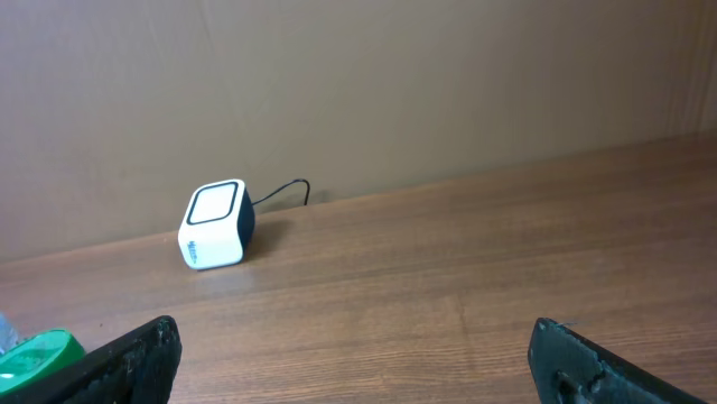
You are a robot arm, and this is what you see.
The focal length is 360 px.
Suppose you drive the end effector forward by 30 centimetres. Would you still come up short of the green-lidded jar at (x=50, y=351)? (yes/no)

No.

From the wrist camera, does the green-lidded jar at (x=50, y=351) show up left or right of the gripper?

Going by the photo, left.

